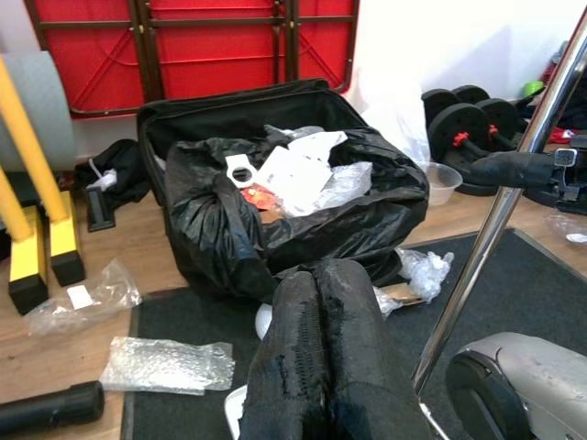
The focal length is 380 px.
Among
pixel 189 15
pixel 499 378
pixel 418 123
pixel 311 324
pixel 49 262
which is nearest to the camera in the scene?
pixel 311 324

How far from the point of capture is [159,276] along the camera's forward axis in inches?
32.41

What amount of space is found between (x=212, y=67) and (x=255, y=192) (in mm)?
476

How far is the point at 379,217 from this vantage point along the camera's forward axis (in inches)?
28.19

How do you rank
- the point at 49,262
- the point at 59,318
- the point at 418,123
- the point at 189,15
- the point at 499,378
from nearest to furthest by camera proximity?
1. the point at 499,378
2. the point at 59,318
3. the point at 49,262
4. the point at 189,15
5. the point at 418,123

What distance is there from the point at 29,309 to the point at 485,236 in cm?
82.5

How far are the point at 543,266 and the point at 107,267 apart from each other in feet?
3.28

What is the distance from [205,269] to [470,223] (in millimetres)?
740

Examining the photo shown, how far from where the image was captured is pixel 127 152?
1.07 m

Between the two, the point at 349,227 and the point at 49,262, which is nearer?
the point at 349,227

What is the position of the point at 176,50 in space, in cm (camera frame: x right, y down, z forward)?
(-32.9, -45.3, 99.5)

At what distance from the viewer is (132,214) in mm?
1007

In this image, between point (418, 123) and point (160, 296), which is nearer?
point (160, 296)

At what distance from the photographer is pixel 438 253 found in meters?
0.89

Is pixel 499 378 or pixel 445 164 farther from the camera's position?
pixel 445 164

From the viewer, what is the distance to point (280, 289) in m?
0.09

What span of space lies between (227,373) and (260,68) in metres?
0.86

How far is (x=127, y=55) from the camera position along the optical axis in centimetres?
95.7

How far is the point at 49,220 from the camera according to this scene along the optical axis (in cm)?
93.3

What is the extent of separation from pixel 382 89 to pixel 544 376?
1063 mm

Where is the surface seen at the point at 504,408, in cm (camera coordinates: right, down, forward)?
(17.3, 15.9, 31.2)

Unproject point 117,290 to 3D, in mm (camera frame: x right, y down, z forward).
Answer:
(-367, 144, 751)

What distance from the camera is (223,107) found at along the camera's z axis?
0.84 metres
